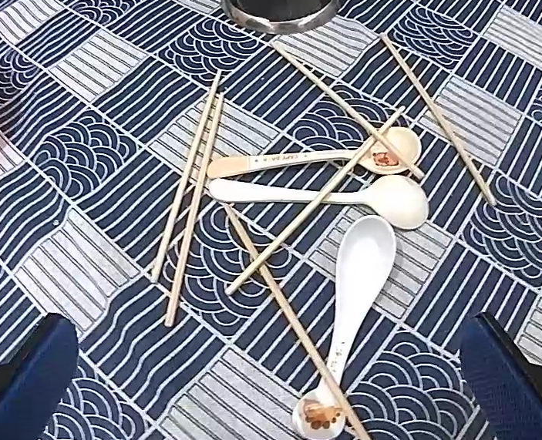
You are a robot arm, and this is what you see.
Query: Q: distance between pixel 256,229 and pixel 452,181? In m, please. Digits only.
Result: 0.150
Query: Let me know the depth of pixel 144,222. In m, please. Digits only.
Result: 0.326
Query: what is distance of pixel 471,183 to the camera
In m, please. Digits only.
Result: 0.333
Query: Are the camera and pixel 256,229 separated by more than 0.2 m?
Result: yes
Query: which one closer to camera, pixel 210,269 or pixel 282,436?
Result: pixel 282,436
